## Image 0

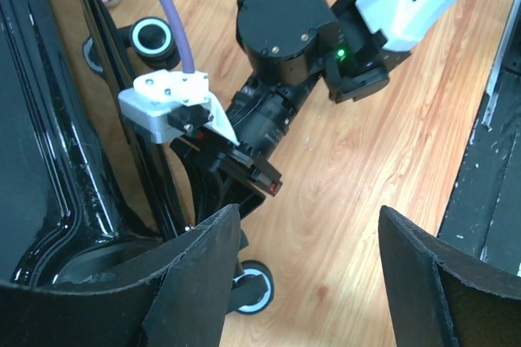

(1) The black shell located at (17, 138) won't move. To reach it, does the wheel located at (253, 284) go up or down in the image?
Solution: up
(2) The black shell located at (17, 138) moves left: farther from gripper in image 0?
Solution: yes
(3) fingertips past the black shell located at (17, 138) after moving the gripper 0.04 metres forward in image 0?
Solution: no
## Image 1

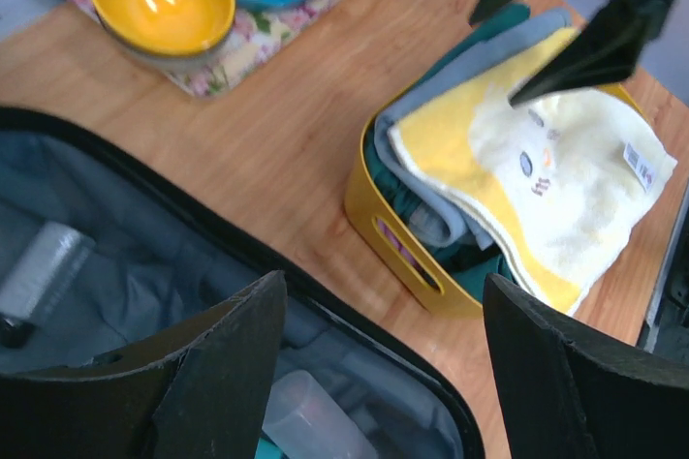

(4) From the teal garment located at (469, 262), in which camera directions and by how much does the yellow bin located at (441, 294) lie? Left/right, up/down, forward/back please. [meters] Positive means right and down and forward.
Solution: [-0.019, 0.028, 0.021]
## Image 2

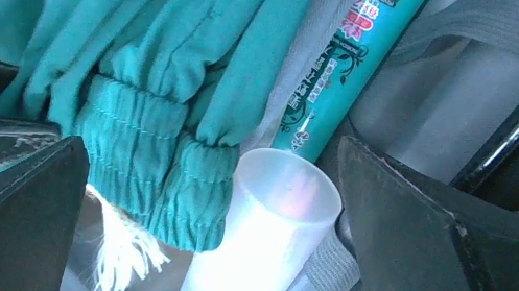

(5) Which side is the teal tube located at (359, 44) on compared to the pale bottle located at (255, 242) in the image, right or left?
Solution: right
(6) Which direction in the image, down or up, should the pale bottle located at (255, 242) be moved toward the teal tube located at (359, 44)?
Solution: up
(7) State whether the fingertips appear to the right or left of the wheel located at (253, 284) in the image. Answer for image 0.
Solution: right
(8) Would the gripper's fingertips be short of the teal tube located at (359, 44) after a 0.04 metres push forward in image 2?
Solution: yes
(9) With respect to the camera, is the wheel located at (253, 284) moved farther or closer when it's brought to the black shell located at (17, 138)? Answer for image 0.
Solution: closer
